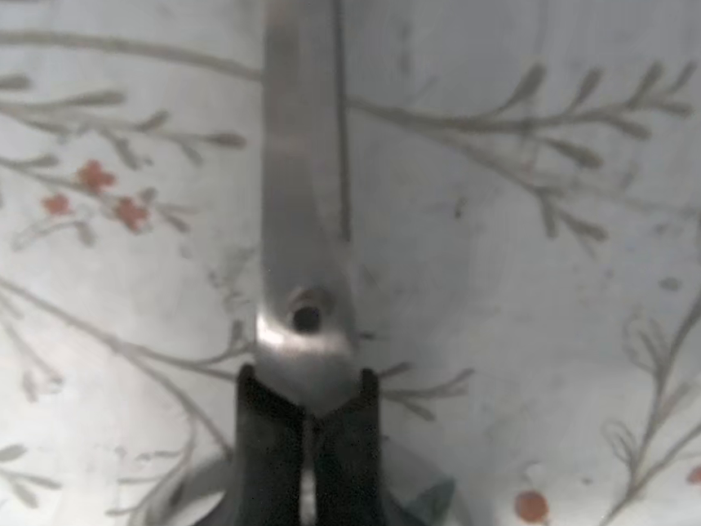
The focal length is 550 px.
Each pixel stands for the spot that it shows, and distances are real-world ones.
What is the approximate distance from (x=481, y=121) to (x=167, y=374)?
55mm

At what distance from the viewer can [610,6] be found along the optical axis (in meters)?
0.066

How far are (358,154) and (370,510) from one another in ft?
0.161

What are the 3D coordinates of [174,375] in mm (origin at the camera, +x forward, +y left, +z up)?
(80, 27, -16)

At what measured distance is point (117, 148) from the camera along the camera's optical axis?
2.63 inches

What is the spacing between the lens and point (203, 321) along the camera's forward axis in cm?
7.7

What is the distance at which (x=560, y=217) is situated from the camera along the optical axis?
0.249ft

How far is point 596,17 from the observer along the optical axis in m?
0.066

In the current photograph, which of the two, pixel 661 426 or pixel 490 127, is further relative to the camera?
pixel 661 426

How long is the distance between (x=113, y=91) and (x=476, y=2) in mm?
43

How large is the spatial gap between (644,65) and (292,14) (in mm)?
42

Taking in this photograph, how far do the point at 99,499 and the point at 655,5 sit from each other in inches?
4.06

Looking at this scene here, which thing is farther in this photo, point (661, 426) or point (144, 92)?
point (661, 426)

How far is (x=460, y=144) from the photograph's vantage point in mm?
71

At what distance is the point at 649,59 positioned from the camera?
2.71 inches

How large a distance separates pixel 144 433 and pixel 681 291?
0.273 feet

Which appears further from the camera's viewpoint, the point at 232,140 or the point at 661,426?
the point at 661,426

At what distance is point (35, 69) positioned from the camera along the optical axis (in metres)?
0.062

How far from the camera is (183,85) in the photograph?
0.065 meters

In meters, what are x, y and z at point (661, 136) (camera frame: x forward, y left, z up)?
(0.073, -0.039, 0.015)

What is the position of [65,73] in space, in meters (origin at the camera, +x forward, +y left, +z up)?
(0.063, 0.033, 0.020)
